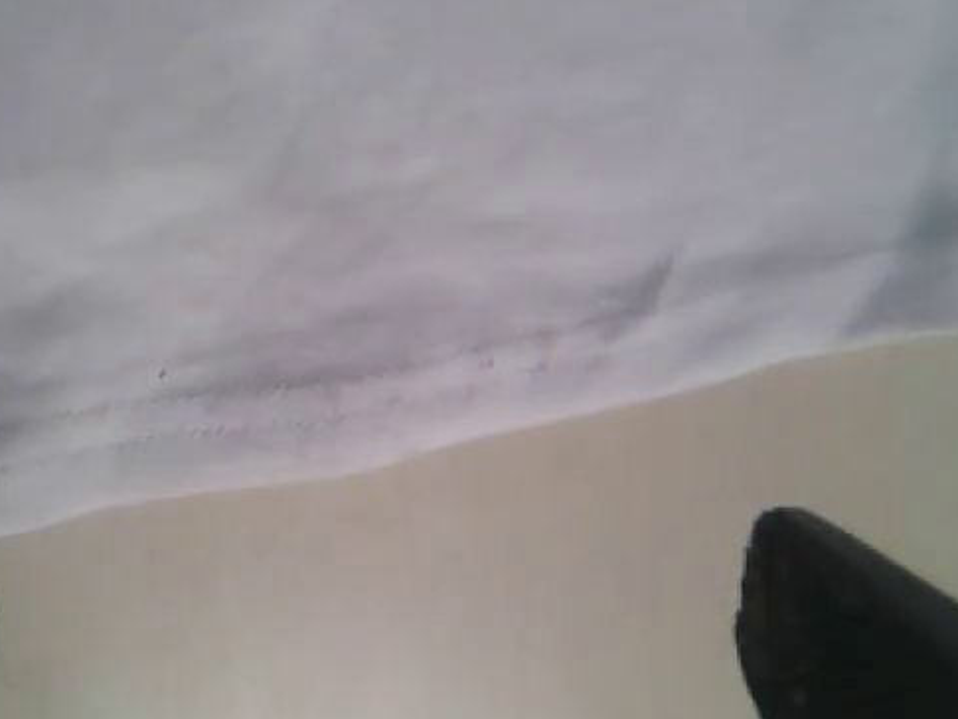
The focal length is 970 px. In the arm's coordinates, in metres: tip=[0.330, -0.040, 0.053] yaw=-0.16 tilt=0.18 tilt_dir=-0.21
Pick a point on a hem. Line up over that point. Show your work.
Hem: pixel (230, 431)
Spot straight below the gripper: (289, 335)
Error right in the image ≈ -0.011 m
Error up in the image ≈ -0.019 m
Image right, in the arm's axes = (cos(yaw), sin(yaw)) = (cos(-0.16), sin(-0.16)) = (0.987, -0.159)
Image up, in the arm's axes = (-sin(yaw), cos(yaw)) = (0.159, 0.987)
Move = error right · image right + error up · image up = -0.011 · (0.987, -0.159) + (-0.019) · (0.159, 0.987) = (-0.014, -0.017) m
Target = tip + move = (0.330, -0.040) + (-0.014, -0.017) = (0.316, -0.057) m
Distance to move = √((-0.014)² + (-0.017)²) = 0.022 m
Lined up before moving (within 0.02 m)? 0.022 ≥ 0.02, so no
